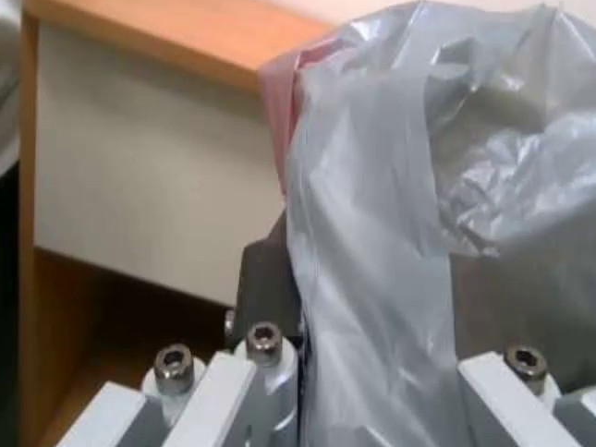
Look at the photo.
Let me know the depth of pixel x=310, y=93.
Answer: 11.4 centimetres
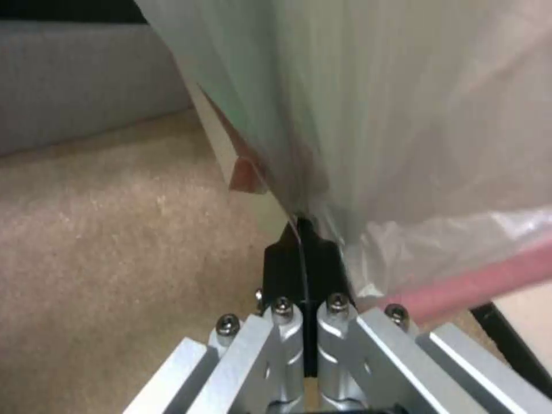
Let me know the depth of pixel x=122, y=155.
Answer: 58.1 centimetres
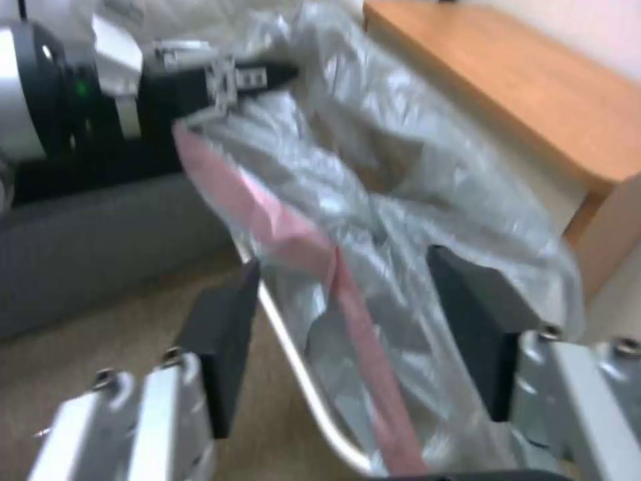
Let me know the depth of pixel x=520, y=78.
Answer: 38.9 centimetres
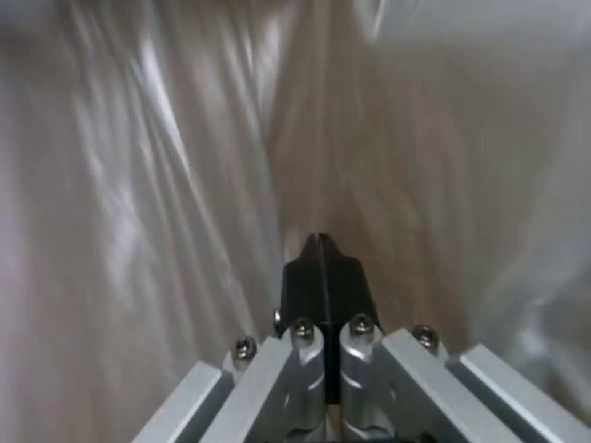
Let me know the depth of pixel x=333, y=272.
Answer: 11.9 centimetres
